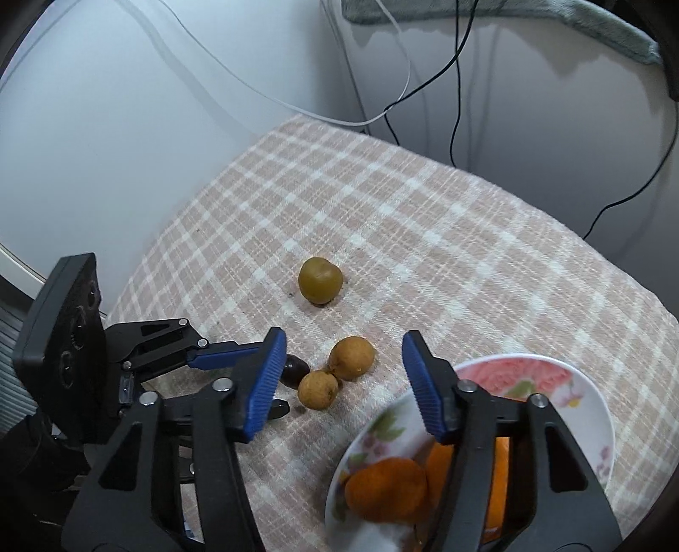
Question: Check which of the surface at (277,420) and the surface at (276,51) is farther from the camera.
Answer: The surface at (276,51).

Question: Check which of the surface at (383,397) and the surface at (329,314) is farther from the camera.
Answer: The surface at (329,314).

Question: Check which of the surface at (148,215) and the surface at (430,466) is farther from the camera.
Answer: The surface at (148,215).

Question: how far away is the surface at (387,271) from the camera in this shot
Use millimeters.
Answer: 195 millimeters.

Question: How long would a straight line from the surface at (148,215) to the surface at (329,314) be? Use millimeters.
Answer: 316 millimeters.

